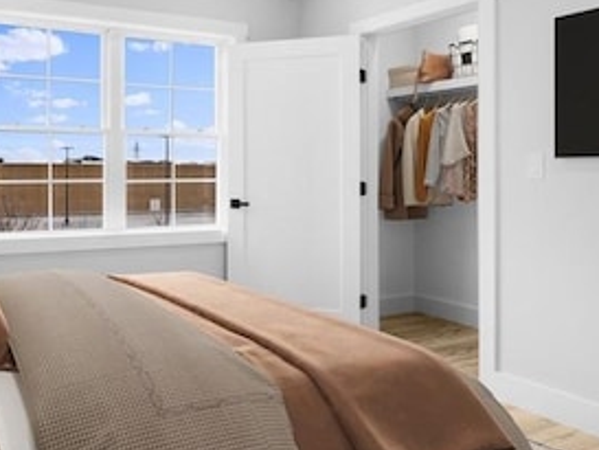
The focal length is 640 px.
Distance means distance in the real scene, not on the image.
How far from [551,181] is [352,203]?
1318 millimetres

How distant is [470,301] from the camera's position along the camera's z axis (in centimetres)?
528

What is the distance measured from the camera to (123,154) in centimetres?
415

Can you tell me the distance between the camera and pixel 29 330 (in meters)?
1.74

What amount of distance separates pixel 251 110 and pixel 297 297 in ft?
4.20

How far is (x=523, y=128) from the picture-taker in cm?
332

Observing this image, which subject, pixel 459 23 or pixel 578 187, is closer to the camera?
pixel 578 187

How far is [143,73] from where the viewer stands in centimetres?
424

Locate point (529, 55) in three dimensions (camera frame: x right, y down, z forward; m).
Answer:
(1.07, -0.81, 3.26)

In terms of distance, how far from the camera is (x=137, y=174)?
4.24 meters

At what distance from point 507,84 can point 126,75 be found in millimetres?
2326

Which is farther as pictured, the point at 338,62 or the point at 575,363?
the point at 338,62

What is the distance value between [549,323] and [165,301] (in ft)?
6.15

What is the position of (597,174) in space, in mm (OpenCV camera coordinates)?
(1260, -225, 3028)

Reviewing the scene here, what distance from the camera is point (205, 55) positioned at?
4525 millimetres

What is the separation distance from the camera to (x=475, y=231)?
528 cm

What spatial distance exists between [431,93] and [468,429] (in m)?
3.69

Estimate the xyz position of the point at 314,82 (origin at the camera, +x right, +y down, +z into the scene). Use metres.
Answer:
(0.08, -0.95, 4.29)

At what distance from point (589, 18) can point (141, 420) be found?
261cm

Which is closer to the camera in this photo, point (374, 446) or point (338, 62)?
point (374, 446)

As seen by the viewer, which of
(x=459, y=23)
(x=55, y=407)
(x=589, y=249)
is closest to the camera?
(x=55, y=407)

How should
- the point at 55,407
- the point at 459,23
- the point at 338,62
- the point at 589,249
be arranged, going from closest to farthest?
the point at 55,407
the point at 589,249
the point at 338,62
the point at 459,23

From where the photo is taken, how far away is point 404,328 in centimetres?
508
